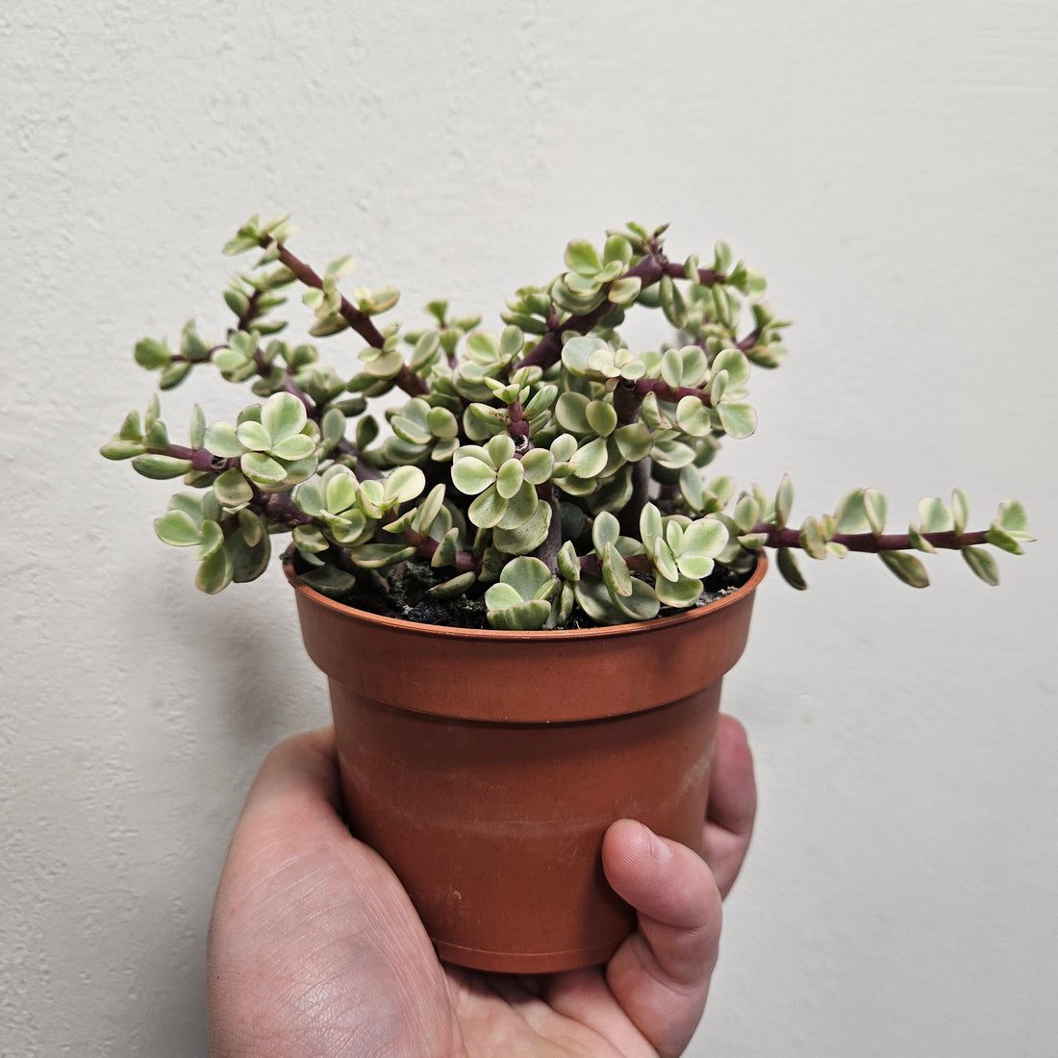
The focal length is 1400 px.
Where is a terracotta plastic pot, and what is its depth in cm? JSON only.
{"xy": [521, 764], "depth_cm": 26.4}
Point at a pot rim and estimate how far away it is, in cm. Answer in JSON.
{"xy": [536, 634], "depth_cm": 25.0}
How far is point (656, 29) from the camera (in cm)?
34.6
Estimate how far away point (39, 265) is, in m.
0.319
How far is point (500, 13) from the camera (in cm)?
33.9
